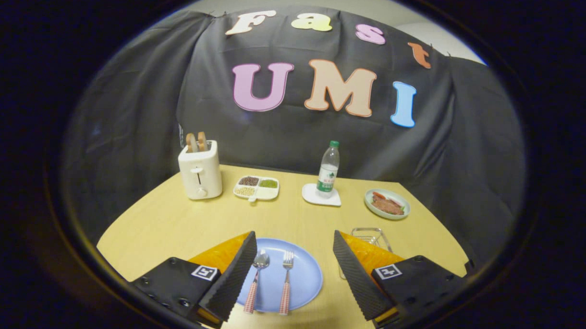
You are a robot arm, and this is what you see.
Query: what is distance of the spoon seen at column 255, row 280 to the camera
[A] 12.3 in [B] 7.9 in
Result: [B]
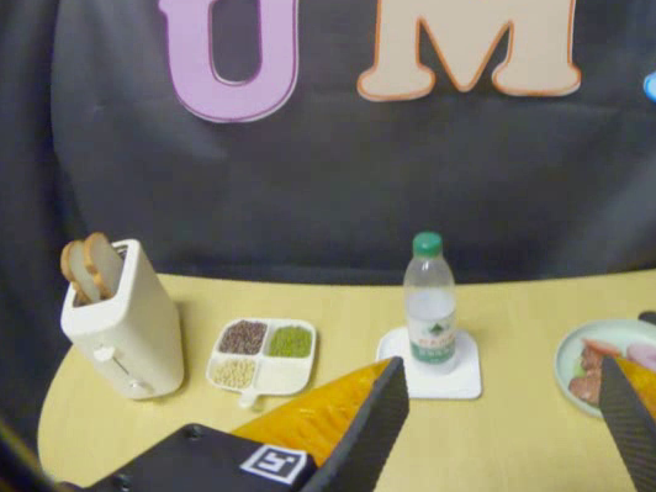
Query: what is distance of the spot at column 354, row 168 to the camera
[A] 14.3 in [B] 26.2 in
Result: [B]
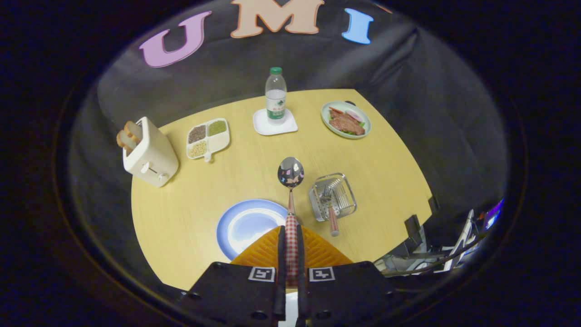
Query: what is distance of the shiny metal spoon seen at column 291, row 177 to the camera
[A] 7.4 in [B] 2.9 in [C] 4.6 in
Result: [A]
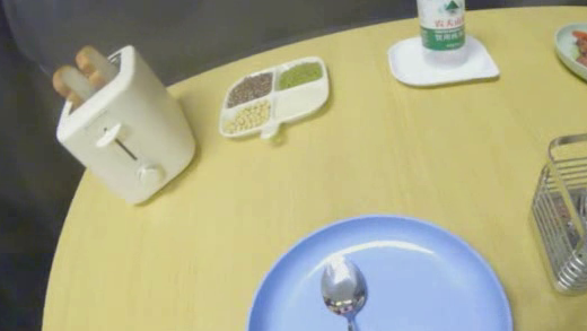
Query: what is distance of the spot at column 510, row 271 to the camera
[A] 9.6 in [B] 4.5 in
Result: [A]
